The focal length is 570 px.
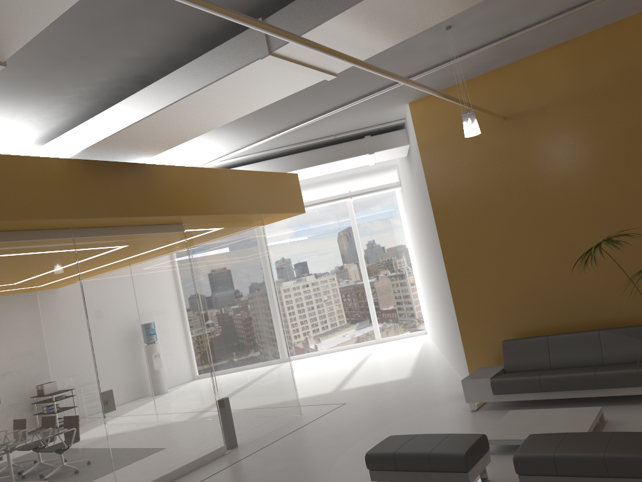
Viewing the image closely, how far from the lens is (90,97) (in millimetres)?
6106

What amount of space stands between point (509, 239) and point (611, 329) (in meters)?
1.76

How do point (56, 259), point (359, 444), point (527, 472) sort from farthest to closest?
point (359, 444) → point (56, 259) → point (527, 472)

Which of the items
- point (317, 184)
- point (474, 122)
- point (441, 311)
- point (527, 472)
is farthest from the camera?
point (317, 184)

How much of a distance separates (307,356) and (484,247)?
9566 mm

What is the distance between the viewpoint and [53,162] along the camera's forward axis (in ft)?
20.4

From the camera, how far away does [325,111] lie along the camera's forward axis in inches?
328

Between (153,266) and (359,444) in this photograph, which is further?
(153,266)

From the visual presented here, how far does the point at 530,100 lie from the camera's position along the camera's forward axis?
7.78 meters

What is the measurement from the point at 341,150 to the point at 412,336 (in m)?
8.12

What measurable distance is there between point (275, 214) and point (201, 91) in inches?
157

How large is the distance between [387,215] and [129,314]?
35.3 ft

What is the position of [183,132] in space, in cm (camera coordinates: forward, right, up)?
(645, -156, 123)

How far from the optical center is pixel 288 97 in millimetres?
7399

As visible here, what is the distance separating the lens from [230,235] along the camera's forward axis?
8.90 metres

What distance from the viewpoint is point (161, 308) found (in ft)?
24.8

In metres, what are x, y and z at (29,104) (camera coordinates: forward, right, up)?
(5.96, -3.06, 1.44)

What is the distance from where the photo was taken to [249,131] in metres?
8.54

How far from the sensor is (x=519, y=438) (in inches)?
221

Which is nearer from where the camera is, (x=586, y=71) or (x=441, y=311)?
(x=586, y=71)

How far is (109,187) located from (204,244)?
1981 millimetres

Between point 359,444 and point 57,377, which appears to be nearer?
point 57,377

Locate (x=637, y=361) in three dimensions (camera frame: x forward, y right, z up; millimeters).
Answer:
(6753, 3758, -1428)
